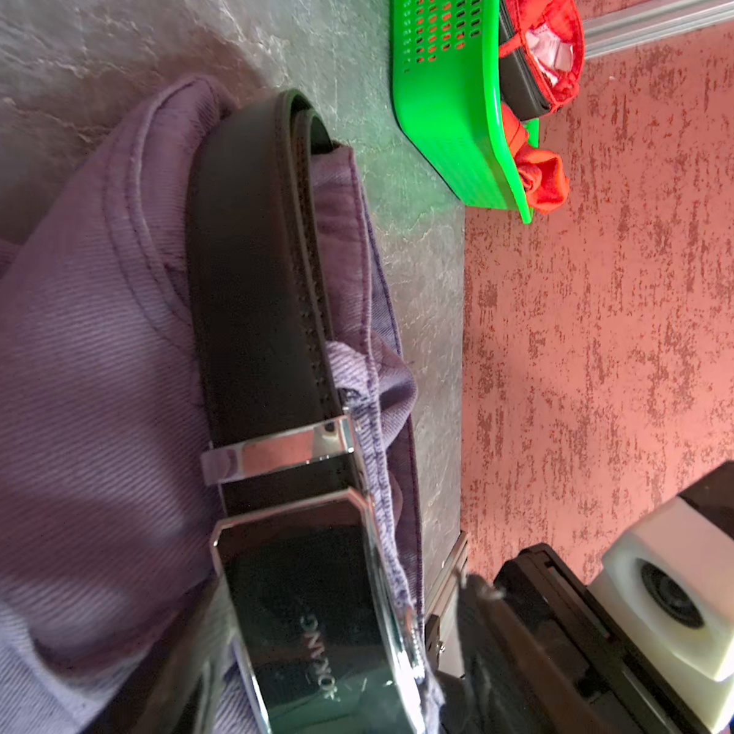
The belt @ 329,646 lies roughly 11 millimeters from the fingertips.
